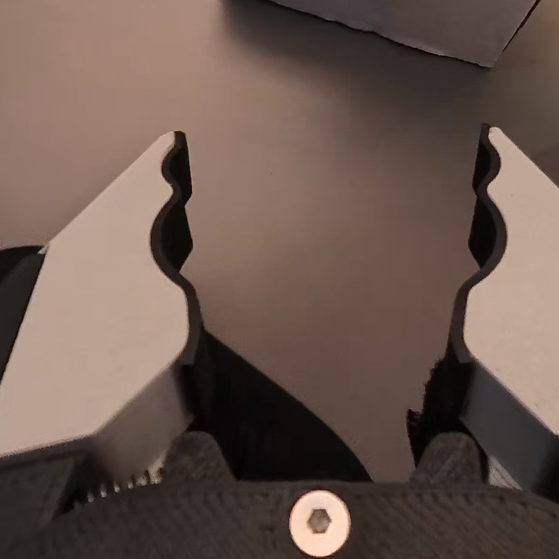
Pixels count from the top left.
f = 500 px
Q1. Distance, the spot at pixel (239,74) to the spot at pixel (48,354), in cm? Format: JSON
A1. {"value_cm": 18.9}

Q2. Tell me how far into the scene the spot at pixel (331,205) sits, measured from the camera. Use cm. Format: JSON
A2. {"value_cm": 21.9}

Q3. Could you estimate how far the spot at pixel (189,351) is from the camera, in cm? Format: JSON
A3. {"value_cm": 7.8}

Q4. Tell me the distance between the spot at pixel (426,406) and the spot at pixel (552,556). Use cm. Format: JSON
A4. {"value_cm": 15.3}

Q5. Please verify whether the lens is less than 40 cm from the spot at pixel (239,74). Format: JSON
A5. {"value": true}

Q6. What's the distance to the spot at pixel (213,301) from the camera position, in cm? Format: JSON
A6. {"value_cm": 20.6}

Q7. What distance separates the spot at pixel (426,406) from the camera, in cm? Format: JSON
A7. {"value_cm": 20.1}

